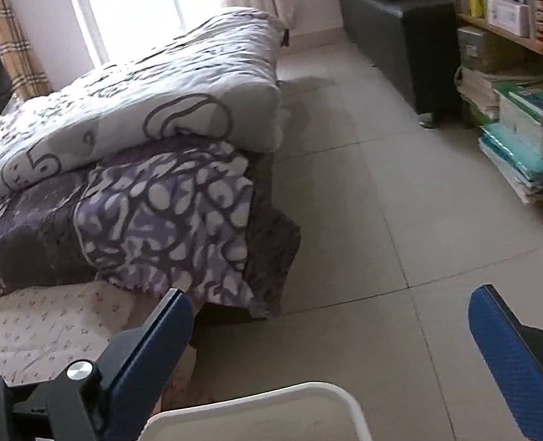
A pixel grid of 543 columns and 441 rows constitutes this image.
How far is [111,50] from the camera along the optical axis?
2.389m

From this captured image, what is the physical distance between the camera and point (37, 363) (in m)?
0.417

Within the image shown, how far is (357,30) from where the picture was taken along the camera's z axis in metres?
1.676

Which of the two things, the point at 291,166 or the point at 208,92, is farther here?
the point at 291,166

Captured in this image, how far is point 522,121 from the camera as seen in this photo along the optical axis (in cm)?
61.8

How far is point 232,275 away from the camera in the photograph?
51.3 centimetres

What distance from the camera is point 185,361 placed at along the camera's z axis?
1.917 feet

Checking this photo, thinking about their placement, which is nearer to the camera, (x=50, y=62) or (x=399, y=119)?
(x=399, y=119)

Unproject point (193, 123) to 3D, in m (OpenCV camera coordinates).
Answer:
(-0.127, -0.152, 0.571)

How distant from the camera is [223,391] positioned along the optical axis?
0.623 m

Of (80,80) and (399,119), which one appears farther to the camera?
(80,80)

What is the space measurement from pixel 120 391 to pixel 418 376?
0.566m

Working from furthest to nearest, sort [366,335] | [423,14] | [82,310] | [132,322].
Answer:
1. [423,14]
2. [366,335]
3. [132,322]
4. [82,310]

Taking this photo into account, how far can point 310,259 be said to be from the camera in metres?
0.815

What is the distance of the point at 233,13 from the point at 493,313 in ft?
5.301

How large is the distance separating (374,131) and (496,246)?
2.048 feet

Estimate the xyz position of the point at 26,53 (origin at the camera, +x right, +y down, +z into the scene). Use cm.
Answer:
(-196.5, -120.6, 220.6)

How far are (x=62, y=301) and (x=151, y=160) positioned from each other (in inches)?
10.58

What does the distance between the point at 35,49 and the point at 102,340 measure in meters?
2.862

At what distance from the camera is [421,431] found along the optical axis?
457mm

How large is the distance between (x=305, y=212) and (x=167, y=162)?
0.476 meters

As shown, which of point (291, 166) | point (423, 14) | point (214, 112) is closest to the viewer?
point (214, 112)

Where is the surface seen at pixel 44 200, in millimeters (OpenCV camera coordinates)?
(-435, -29, 609)
